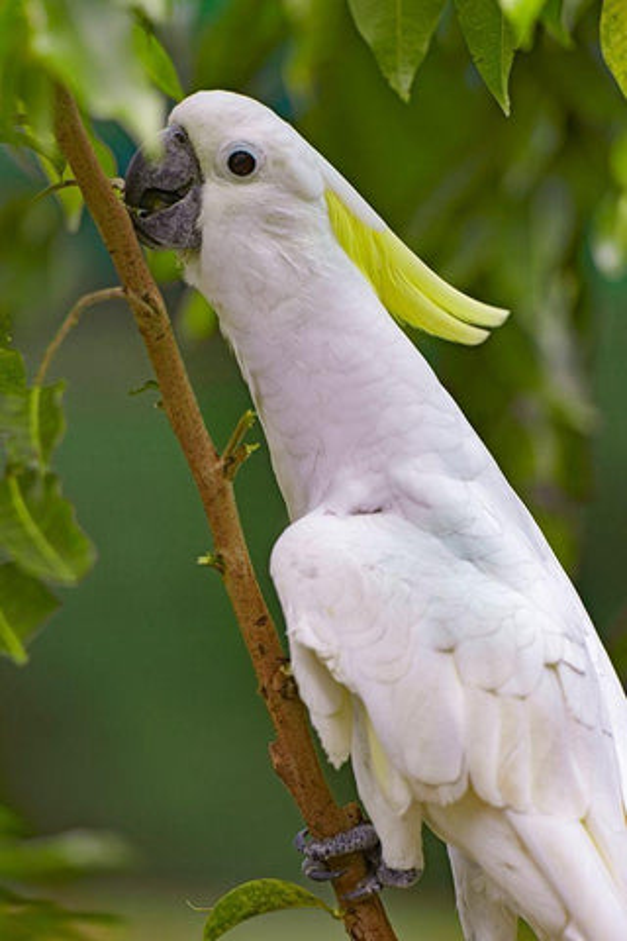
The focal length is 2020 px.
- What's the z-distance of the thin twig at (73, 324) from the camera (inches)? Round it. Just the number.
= 27
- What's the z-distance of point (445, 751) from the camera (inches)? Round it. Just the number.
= 27
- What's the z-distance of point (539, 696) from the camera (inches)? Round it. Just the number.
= 27
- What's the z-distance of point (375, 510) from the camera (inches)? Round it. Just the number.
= 29
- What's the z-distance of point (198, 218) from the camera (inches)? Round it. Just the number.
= 29
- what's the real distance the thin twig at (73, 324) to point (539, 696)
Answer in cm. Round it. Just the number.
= 20
